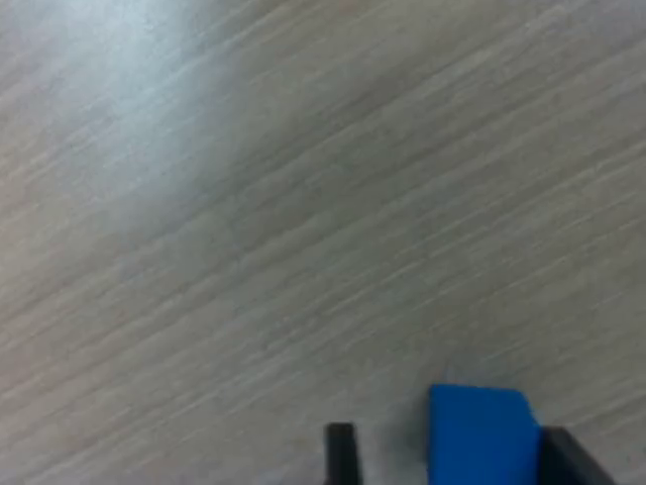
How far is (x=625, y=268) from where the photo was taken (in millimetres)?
169

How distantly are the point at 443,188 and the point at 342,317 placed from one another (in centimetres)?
4.6

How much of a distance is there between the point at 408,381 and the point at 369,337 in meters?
0.017

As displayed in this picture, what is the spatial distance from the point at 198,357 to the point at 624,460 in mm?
126

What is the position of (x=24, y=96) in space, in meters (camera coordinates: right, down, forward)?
(-0.084, -0.042, 0.176)

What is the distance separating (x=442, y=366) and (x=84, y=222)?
111mm

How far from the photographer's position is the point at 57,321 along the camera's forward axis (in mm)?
186

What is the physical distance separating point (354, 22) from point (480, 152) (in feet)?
0.158

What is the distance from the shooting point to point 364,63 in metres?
0.166

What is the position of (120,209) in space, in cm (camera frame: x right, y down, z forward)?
(-5.8, -1.0, 17.9)

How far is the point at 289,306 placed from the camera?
0.587 feet

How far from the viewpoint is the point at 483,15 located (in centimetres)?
16.2

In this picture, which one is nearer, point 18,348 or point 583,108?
point 583,108

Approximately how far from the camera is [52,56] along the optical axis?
17.3cm

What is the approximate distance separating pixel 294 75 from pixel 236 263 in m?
0.055

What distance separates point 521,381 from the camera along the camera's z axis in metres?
0.176

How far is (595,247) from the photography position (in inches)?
6.64

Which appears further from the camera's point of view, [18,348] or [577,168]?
[18,348]

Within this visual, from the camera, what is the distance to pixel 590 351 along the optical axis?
0.568ft

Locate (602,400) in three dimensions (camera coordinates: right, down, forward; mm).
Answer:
(78, 44, 175)
